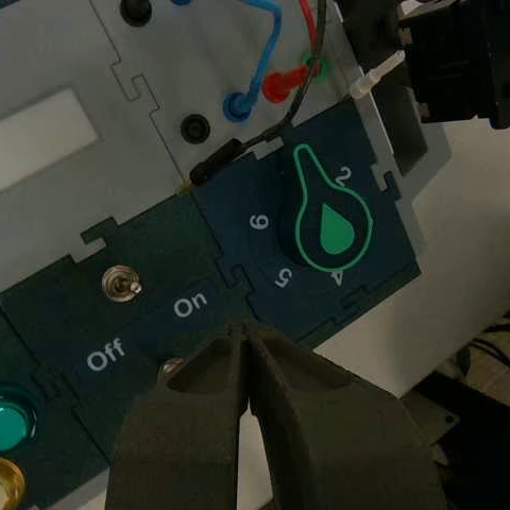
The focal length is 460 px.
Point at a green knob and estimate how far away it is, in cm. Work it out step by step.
Location: (326, 217)
Opposite edges: (285, 187), (359, 259)
Apparent span = √((359 − 285)² + (259 − 187)²) = 103 px
Actual span ≈ 5.1 cm
Depth = focal length × actual span ÷ apparent span = 460 × 5.1 ÷ 103 = 22.8 cm
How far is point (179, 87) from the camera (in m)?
0.209
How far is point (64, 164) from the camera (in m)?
0.200
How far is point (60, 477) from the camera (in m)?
0.218
